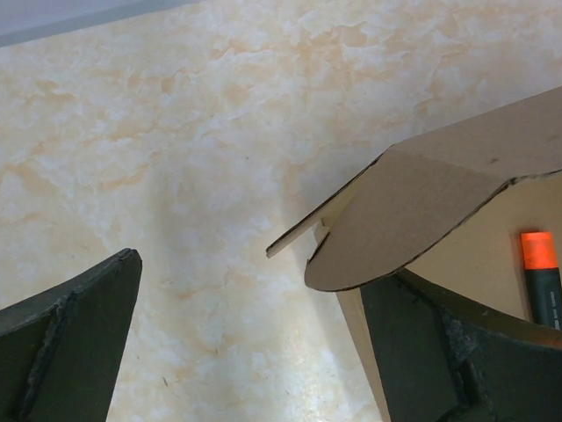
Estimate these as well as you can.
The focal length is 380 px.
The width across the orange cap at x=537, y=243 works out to 1 in.
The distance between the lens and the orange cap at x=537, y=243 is 13 in.
